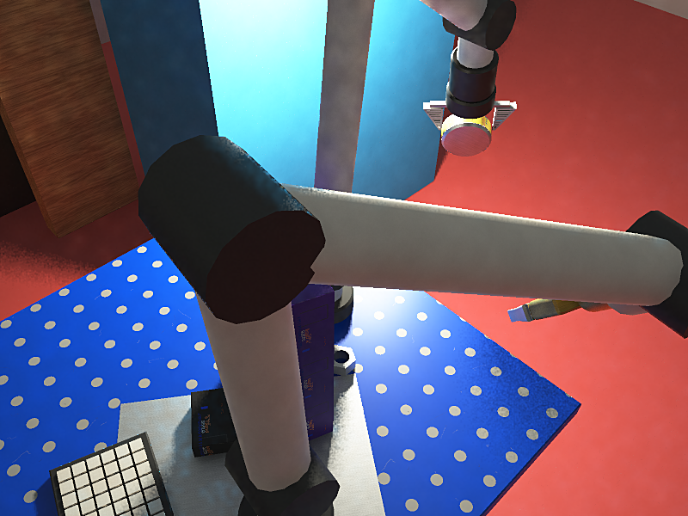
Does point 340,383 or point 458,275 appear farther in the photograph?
point 340,383

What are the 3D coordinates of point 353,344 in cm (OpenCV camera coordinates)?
(1.4, 13.7, 102.1)

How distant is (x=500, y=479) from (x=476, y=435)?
0.07 metres

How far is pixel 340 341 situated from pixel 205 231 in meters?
0.66

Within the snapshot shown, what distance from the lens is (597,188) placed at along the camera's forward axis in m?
2.37

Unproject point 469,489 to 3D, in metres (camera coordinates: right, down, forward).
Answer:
(0.166, 0.308, 0.854)

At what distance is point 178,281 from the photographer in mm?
1110

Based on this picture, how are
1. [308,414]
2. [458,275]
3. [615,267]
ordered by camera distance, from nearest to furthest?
[458,275] → [615,267] → [308,414]

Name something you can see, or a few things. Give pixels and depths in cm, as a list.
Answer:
- box (211, 423): 88.7 cm
- can (466, 135): 109.2 cm

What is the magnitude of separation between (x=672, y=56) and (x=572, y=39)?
47.0cm

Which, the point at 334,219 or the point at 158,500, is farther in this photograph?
the point at 158,500

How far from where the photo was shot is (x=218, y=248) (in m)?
0.38

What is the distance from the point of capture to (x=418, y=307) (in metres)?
1.08

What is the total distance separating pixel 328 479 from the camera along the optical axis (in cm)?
68.6

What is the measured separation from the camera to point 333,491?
0.71 metres

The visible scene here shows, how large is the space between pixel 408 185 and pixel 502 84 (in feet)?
3.08

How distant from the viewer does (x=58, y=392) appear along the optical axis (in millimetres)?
950

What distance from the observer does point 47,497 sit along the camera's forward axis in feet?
2.75
